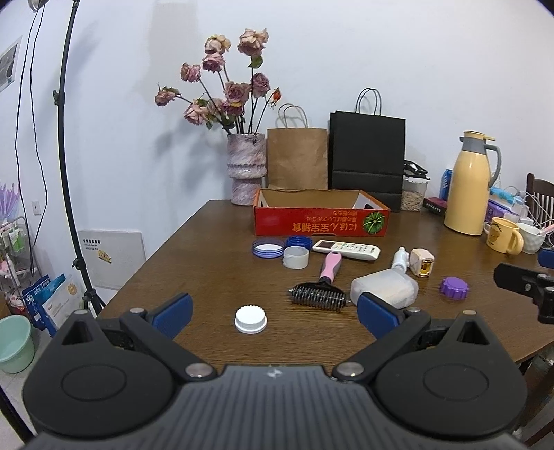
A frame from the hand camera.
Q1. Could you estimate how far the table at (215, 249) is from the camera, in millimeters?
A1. 526 millimeters

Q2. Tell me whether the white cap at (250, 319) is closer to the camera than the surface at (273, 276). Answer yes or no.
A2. Yes

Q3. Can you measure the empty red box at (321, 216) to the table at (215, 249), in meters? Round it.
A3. 0.25 meters

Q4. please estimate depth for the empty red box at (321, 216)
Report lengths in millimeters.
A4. 578 millimeters

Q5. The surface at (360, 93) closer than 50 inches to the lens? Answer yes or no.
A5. Yes

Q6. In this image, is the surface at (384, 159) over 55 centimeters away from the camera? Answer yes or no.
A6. Yes

